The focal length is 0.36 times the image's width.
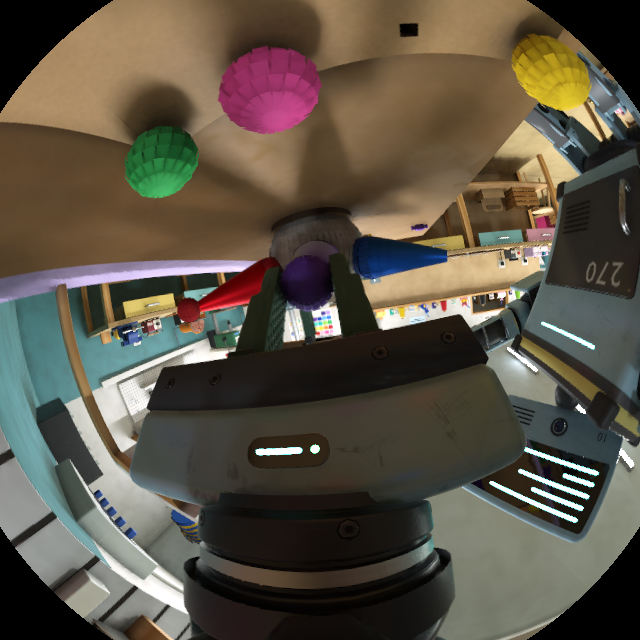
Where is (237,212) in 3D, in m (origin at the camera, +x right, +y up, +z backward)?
(-0.093, 0.121, -0.228)

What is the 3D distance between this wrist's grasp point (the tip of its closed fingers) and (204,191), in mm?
119

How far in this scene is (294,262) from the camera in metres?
0.13

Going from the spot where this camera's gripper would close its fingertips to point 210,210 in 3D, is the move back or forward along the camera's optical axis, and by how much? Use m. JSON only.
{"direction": "forward", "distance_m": 0.050}

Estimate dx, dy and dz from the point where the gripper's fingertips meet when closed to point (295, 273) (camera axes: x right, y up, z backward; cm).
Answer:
(-0.5, -0.5, 2.4)

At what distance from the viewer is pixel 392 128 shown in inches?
4.56

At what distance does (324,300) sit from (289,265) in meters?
0.03

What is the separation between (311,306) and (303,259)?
0.03 metres

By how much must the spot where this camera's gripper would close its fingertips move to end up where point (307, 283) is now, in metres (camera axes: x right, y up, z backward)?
(0.002, -0.011, 0.025)

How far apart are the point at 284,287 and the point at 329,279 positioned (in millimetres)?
26

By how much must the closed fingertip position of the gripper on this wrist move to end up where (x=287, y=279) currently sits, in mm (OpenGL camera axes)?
(-10, -8, 21)

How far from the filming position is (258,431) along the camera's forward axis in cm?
4.9

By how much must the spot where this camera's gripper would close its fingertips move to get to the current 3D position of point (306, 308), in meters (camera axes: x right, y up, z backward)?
(0.000, -0.024, 0.014)

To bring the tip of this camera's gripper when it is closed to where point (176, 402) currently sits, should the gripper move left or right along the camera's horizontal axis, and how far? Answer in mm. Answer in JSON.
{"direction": "left", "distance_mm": 38}

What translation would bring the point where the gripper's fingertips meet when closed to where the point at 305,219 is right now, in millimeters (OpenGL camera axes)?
(-11, 102, -135)

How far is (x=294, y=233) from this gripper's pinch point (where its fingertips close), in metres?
0.15

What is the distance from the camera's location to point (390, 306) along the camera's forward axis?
7.350 ft

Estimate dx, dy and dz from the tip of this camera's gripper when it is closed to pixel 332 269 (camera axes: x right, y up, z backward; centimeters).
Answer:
(1.5, -0.3, 2.4)

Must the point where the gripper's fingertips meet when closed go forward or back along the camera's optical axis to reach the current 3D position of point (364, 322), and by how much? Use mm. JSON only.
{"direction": "back", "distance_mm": 61}

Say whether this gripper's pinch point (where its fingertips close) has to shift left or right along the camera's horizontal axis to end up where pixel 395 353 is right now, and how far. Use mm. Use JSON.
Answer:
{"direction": "right", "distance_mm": 29}
